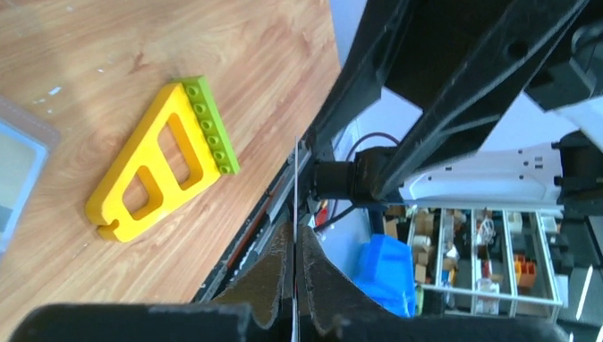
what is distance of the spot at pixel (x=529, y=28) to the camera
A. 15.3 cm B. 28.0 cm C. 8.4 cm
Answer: A
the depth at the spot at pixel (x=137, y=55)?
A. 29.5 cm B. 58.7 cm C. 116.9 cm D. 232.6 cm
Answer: A
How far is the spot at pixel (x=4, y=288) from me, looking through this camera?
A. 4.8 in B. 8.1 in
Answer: B
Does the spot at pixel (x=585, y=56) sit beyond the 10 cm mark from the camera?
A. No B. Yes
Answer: B
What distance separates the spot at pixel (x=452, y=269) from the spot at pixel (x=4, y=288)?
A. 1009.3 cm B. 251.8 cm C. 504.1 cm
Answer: C
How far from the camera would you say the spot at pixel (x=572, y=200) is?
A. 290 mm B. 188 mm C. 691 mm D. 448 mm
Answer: D
